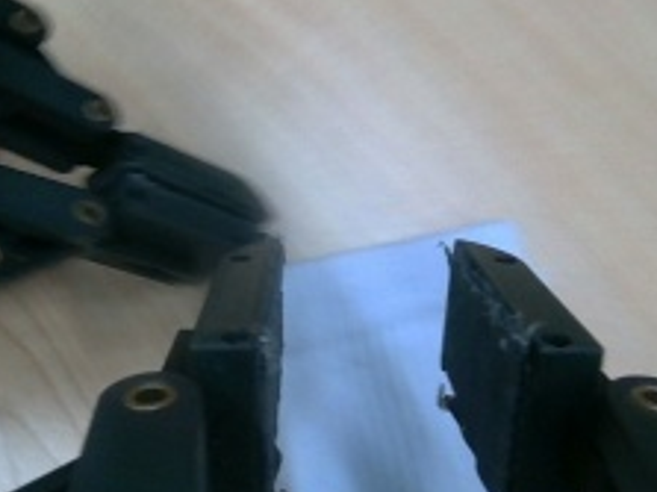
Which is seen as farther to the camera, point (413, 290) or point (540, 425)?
point (413, 290)

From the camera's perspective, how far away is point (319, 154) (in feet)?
0.622

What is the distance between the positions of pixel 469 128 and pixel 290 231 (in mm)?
64

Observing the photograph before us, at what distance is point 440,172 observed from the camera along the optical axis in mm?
189

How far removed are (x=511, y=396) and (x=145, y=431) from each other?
4.1 centimetres

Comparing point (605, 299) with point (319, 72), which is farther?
point (319, 72)

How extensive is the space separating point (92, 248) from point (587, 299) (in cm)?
12.7

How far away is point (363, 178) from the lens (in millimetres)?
187

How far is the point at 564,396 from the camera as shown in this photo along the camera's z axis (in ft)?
0.237

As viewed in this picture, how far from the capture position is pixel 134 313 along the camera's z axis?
0.166m

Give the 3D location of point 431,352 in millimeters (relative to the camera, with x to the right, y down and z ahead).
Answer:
(26, 27, 164)

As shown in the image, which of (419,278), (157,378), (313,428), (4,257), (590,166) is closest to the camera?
(157,378)

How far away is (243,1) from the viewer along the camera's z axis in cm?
21.4

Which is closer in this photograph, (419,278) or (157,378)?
(157,378)

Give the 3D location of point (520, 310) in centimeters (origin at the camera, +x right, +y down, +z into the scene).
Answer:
(2.3, 0.8, 7.8)

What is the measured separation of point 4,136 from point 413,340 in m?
0.107

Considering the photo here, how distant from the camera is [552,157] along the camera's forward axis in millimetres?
194

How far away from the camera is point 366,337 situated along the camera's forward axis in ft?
0.537

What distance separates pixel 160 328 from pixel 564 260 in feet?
0.364

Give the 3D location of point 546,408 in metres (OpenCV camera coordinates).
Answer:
(0.025, 0.018, 0.073)

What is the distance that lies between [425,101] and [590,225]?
0.061m

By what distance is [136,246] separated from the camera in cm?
14.1

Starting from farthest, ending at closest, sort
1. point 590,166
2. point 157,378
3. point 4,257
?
point 590,166
point 4,257
point 157,378
